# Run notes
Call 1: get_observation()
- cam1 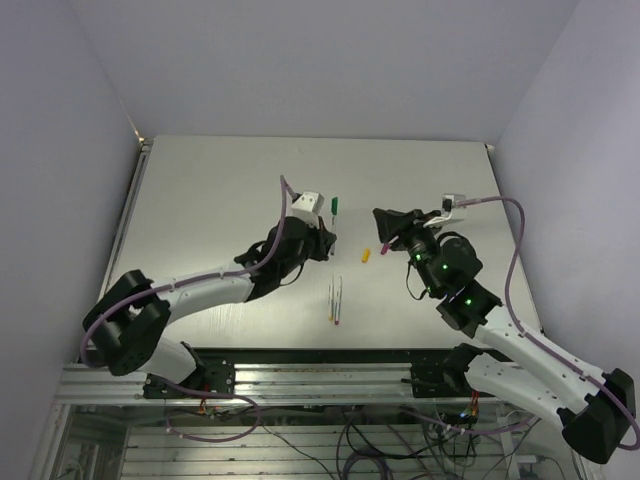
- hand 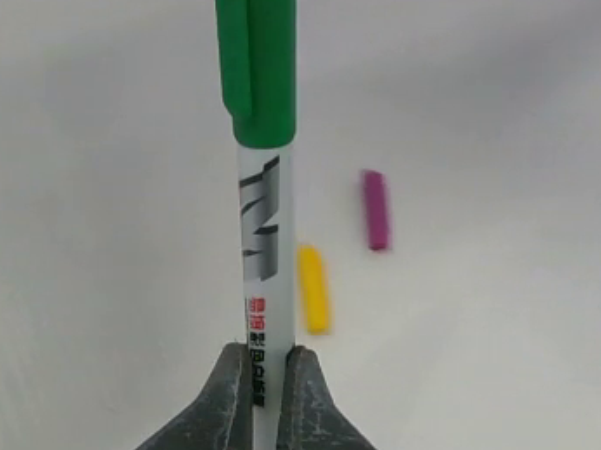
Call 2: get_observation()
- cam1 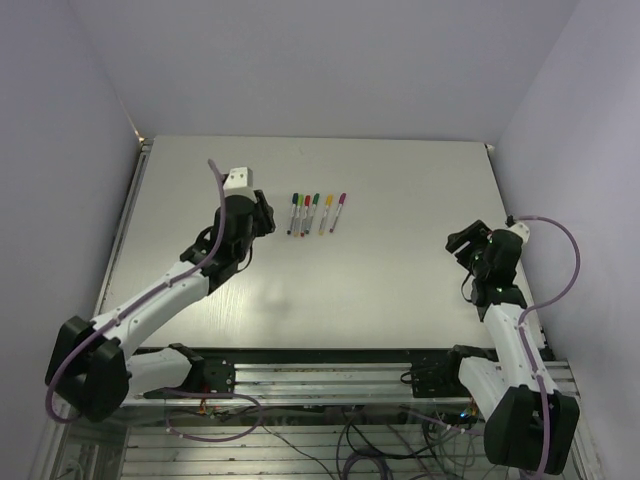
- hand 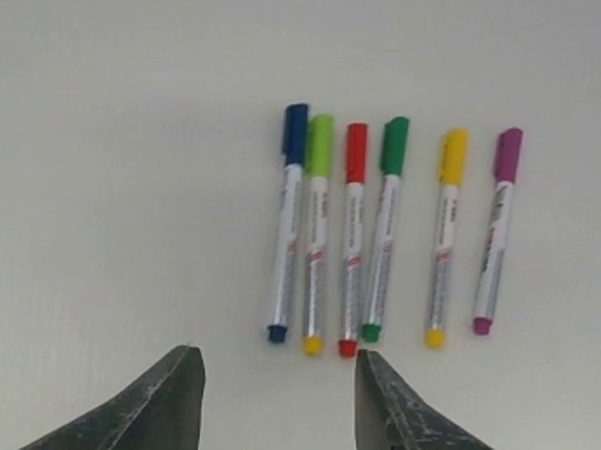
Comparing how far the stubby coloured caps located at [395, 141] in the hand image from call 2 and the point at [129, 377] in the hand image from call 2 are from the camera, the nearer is the point at [129, 377] in the hand image from call 2.
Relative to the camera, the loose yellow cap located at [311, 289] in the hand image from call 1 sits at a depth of 322 mm.
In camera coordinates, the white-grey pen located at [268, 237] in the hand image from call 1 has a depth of 126 mm.
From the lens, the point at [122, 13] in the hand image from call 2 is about 398 mm away.
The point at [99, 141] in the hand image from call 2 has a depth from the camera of 363 mm.
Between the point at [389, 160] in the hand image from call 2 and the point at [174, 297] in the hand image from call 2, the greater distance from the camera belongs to the point at [389, 160] in the hand image from call 2.
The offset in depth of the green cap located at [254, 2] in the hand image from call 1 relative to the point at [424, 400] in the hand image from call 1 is -227 mm.
